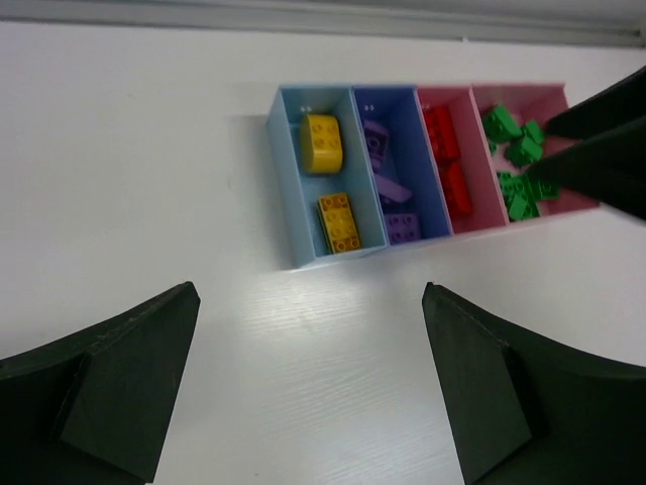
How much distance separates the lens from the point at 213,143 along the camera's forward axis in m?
0.410

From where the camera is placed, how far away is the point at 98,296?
13.78 inches

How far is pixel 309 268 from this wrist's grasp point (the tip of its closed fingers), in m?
0.268

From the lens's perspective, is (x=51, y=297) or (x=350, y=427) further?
(x=350, y=427)

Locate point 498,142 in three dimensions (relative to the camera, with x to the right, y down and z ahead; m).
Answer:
(0.229, -0.133, 0.525)

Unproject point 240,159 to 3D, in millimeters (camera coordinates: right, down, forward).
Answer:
(-91, -88, 416)

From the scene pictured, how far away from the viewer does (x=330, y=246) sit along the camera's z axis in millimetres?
408

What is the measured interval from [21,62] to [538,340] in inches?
18.67

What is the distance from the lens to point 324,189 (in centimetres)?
43.4

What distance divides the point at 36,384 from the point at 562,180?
0.940 ft

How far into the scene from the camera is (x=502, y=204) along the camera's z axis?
425 millimetres

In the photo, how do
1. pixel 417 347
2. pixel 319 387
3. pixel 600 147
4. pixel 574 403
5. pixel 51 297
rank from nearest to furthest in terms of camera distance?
pixel 574 403 < pixel 600 147 < pixel 51 297 < pixel 319 387 < pixel 417 347

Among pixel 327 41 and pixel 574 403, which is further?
pixel 327 41

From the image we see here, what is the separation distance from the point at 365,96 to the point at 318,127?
0.061 m

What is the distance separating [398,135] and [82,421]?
0.427 metres

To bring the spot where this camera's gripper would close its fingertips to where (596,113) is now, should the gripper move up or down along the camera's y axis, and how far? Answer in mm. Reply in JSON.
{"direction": "up", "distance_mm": 116}

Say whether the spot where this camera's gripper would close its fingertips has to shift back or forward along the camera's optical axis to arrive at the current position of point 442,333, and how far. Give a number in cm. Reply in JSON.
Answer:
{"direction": "back", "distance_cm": 2.2}

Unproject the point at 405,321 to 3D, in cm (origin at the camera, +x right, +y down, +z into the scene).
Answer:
(8.7, 8.8, 44.1)

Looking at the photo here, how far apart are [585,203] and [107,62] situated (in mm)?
565

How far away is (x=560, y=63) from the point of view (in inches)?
24.14

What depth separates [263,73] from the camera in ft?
1.460

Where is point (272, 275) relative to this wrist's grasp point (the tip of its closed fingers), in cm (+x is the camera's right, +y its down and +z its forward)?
(-4.9, 1.4, 25.4)

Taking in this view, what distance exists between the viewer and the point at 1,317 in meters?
0.325

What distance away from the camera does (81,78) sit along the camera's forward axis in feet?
1.251

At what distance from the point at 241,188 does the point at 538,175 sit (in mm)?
273

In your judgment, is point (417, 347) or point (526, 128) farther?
point (526, 128)

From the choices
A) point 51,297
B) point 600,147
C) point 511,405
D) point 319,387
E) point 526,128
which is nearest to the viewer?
point 511,405
